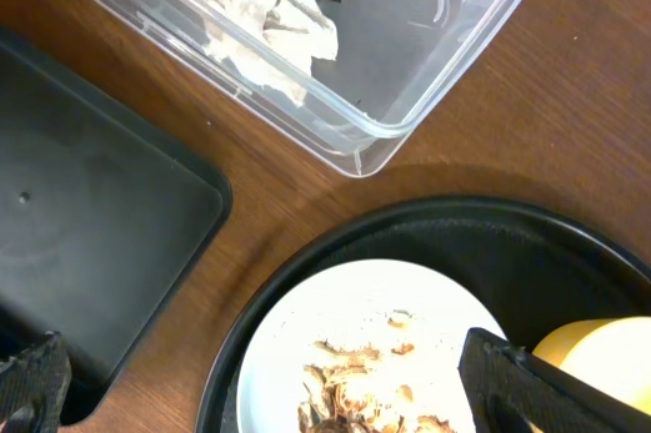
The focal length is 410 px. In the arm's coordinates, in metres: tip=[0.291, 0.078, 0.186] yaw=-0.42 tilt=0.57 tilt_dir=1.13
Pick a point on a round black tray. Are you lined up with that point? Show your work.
Round black tray: at (549, 275)
Going straight down, the gripper lands at: (264, 289)
Offset right in the picture ≈ 0.205 m
Offset up in the picture ≈ 0.009 m
Picture right, in the arm's axes = (cos(yaw), sin(yaw)) = (cos(-0.42), sin(-0.42)) = (0.913, -0.408)
Picture up, in the arm's axes = (-sin(yaw), cos(yaw)) = (0.408, 0.913)
Move = offset right · picture right + offset up · picture up = 0.205 · (0.913, -0.408) + 0.009 · (0.408, 0.913) = (0.191, -0.075) m
Goal = tip + move = (0.291, 0.078) + (0.191, -0.075) = (0.482, 0.003) m
Distance to move = √(0.191² + (-0.075)²) = 0.205 m
Lined up (within 0.02 m)? 0.205 ≥ 0.02, so no
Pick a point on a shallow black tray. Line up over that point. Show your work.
Shallow black tray: at (49, 210)
Going straight down, the gripper lands at: (264, 289)
Offset right in the picture ≈ -0.154 m
Offset up in the picture ≈ 0.054 m
Picture right, in the arm's axes = (cos(yaw), sin(yaw)) = (cos(-0.42), sin(-0.42)) = (0.913, -0.408)
Picture up, in the arm's axes = (-sin(yaw), cos(yaw)) = (0.408, 0.913)
Move = offset right · picture right + offset up · picture up = -0.154 · (0.913, -0.408) + 0.054 · (0.408, 0.913) = (-0.119, 0.112) m
Goal = tip + move = (0.291, 0.078) + (-0.119, 0.112) = (0.172, 0.190) m
Distance to move = √((-0.119)² + 0.112²) = 0.163 m
Lined up before moving (within 0.02 m)? 0.163 ≥ 0.02, so no
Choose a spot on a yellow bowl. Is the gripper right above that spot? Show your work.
Yellow bowl: at (607, 351)
Going straight down, the gripper lands at: (264, 289)
Offset right in the picture ≈ 0.219 m
Offset up in the picture ≈ -0.037 m
Picture right, in the arm's axes = (cos(yaw), sin(yaw)) = (cos(-0.42), sin(-0.42)) = (0.913, -0.408)
Picture up, in the arm's axes = (-sin(yaw), cos(yaw)) = (0.408, 0.913)
Move = offset right · picture right + offset up · picture up = 0.219 · (0.913, -0.408) + (-0.037) · (0.408, 0.913) = (0.185, -0.123) m
Goal = tip + move = (0.291, 0.078) + (0.185, -0.123) = (0.476, -0.045) m
Distance to move = √(0.185² + (-0.123)²) = 0.222 m
Lined up (within 0.02 m)? 0.222 ≥ 0.02, so no
